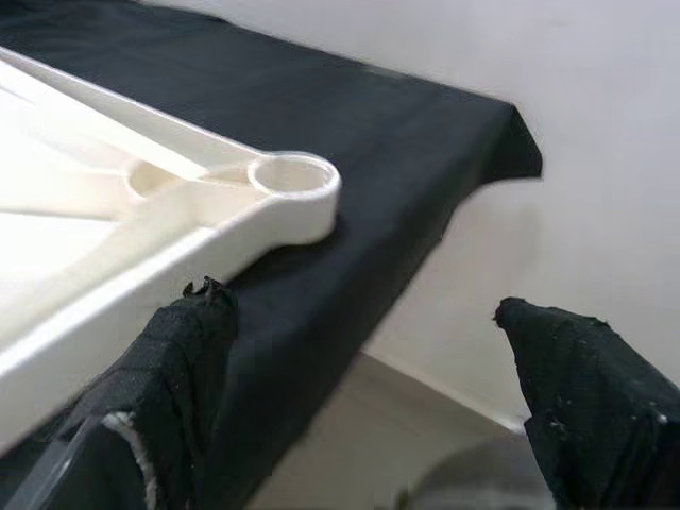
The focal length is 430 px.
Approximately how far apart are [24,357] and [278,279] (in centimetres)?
11.1

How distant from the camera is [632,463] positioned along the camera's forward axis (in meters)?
0.064

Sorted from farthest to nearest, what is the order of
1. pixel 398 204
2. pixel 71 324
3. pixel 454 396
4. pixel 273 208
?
pixel 454 396 → pixel 398 204 → pixel 273 208 → pixel 71 324

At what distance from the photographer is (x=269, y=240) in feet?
0.764

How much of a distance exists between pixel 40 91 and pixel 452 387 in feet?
2.745

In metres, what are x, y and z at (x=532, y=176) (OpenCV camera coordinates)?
(0.257, -0.109, 0.591)

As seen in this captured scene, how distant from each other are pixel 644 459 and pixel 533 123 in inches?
22.57

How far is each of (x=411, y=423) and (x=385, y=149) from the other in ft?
2.176

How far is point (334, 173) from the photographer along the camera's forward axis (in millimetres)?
261

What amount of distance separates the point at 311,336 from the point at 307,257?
48 millimetres

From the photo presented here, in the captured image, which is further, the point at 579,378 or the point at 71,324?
the point at 71,324

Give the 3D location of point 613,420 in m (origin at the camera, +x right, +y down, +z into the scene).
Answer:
(0.042, 0.026, 0.068)

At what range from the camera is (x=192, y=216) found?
9.18 inches

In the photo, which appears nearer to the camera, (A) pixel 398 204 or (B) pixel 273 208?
(B) pixel 273 208

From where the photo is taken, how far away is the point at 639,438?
0.205ft

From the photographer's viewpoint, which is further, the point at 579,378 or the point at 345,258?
the point at 345,258

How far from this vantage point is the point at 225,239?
8.00 inches

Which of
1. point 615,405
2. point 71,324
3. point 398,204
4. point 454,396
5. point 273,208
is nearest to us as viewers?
point 615,405

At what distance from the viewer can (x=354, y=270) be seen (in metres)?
0.254

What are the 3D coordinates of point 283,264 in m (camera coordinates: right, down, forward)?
(-0.033, 0.004, 0.234)

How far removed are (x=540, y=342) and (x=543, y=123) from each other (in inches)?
21.60

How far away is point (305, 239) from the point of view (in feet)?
0.830

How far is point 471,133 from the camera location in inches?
17.90
